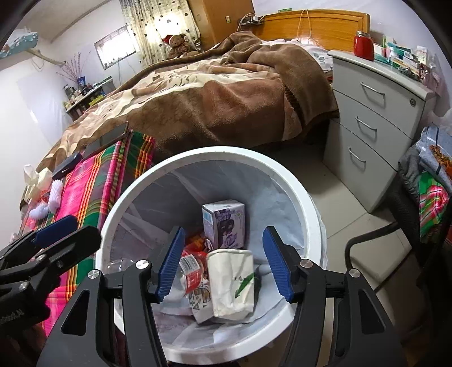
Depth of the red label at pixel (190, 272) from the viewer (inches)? 7in.
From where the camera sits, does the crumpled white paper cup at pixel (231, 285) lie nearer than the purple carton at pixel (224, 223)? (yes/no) Yes.
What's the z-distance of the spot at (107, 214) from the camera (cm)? 22cm.
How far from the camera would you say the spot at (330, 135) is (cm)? 64cm.
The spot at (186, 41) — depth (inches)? 68in.
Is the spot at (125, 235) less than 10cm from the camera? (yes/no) No.
